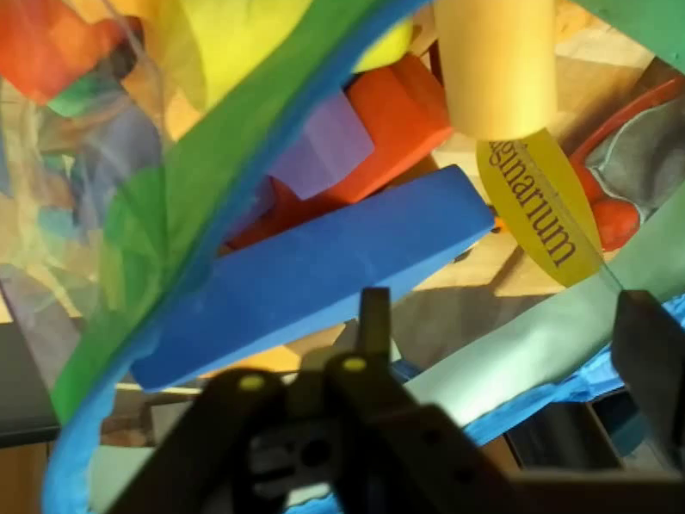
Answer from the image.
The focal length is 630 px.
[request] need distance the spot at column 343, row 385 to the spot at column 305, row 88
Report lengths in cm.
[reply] As the crow flies, the spot at column 343, row 385 to the spot at column 305, row 88 is 5.3 cm.
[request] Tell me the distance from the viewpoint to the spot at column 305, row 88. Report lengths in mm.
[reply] The camera is separated from the spot at column 305, row 88 by 108 mm.
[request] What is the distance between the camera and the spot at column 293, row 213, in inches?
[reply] The estimated depth of the spot at column 293, row 213 from the camera is 10.8 in.
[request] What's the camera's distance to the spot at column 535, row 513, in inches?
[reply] The spot at column 535, row 513 is at a depth of 3.0 in.
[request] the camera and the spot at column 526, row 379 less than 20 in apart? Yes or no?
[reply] yes
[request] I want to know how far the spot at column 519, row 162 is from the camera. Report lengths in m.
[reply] From the viewpoint of this photo, the spot at column 519, row 162 is 0.389 m away.
